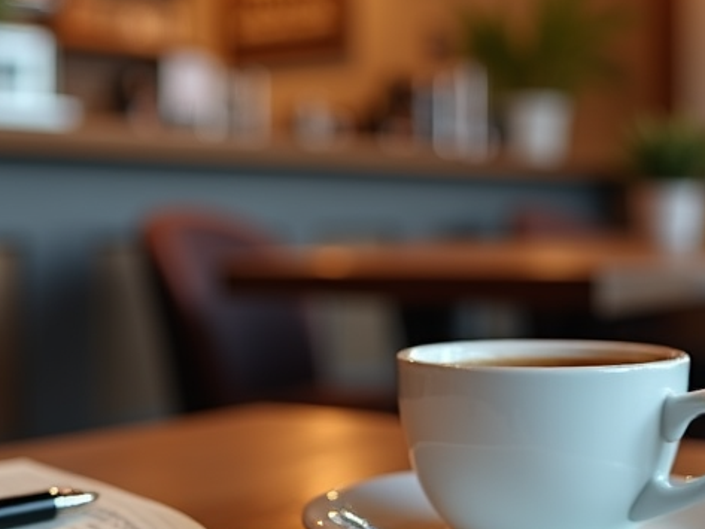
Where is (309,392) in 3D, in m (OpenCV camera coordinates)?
(-0.08, 0.24, 2.47)

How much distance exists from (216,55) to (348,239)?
171 inches

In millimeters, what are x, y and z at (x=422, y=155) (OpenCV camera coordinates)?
(189, -295, 3661)

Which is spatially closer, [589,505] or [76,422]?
[589,505]

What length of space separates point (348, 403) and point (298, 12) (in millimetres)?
5362

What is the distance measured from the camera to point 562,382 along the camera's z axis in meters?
0.57

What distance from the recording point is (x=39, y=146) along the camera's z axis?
2.57 metres

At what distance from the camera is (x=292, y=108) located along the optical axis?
7.44 meters

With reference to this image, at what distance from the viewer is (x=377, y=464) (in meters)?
0.93

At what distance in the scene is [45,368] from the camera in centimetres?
272

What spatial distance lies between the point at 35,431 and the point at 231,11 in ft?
17.3

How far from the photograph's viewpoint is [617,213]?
16.1 feet

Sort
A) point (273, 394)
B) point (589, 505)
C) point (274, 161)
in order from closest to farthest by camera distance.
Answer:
point (589, 505)
point (273, 394)
point (274, 161)

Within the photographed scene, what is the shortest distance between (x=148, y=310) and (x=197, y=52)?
4.65 metres

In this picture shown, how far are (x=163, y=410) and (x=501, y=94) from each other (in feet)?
7.49

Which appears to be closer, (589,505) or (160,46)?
(589,505)

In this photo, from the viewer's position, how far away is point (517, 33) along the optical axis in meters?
6.18

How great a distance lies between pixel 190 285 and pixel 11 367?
59 centimetres

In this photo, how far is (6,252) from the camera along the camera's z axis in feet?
8.66

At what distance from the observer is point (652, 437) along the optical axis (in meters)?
0.59

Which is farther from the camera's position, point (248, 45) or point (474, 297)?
point (248, 45)

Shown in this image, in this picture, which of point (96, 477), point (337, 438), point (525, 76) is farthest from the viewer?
point (525, 76)

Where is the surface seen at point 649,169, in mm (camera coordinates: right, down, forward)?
(639, -206, 2937)
